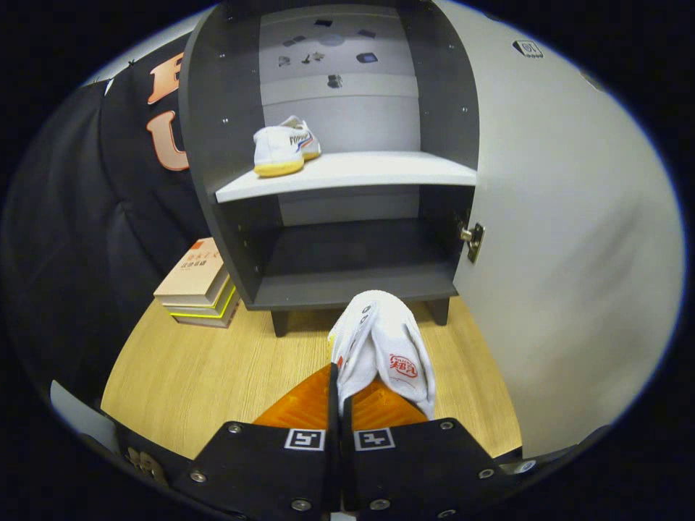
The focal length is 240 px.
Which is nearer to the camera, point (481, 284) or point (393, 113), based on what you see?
point (481, 284)

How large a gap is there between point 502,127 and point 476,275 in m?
0.209

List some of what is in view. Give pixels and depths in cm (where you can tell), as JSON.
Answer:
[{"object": "pale wood-grain floor", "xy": [193, 376], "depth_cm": 31.3}, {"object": "grey shoe cabinet", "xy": [215, 145], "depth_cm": 22.8}, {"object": "cabinet door", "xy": [562, 239]}]

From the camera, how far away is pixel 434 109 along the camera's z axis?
332 millimetres

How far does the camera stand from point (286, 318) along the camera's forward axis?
451mm

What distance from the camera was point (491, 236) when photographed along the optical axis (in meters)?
0.235

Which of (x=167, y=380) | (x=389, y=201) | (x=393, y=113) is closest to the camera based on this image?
(x=167, y=380)

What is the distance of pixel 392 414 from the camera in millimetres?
77

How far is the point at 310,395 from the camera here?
0.310 ft

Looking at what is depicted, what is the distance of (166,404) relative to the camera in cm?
24.5

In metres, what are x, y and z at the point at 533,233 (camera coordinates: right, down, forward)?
(0.168, -0.030, 0.164)

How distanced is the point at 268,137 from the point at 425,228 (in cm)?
39.0

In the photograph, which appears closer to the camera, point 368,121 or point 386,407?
point 386,407

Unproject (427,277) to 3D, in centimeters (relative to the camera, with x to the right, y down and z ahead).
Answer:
(12.7, 3.0, 36.0)

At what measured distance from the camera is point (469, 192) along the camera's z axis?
0.905 feet

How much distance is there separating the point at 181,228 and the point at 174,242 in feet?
0.288

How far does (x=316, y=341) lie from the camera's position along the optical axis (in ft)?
1.305

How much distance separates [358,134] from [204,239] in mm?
505
